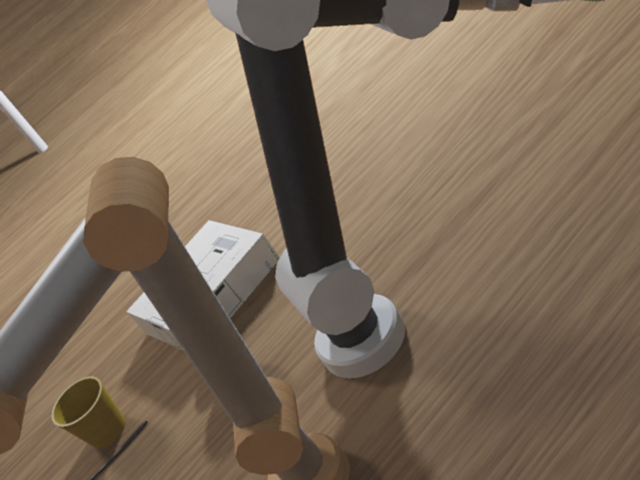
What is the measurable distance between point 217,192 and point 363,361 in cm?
65.2

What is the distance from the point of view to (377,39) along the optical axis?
181.7 cm

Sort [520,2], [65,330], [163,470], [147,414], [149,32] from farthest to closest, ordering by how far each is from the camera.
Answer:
[149,32]
[147,414]
[163,470]
[520,2]
[65,330]

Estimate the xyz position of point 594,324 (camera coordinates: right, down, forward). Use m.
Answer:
(0.322, 0.099, 1.037)

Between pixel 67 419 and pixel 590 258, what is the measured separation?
2.548ft

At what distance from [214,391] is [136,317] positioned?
51.1cm

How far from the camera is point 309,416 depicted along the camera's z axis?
3.774 feet

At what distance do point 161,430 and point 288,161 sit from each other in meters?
0.490

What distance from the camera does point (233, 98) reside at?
1.944 m

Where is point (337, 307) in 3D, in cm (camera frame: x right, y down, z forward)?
(2.2, 8.3, 108.9)

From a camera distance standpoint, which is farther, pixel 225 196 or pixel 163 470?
pixel 225 196

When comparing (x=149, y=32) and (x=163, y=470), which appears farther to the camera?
(x=149, y=32)

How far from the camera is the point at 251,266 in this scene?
1393 mm

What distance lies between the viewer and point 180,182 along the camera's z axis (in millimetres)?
1783

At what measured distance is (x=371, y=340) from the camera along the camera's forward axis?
1.144 metres

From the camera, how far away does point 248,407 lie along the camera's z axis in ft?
3.086

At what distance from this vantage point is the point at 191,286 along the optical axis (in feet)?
2.780

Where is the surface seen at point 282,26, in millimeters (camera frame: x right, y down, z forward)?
(-39, -220, 912)

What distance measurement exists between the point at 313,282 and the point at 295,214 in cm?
8.9

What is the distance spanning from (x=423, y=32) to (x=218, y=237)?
544 mm

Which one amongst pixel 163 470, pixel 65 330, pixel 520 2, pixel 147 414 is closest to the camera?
pixel 65 330

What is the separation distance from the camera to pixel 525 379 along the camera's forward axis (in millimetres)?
1028
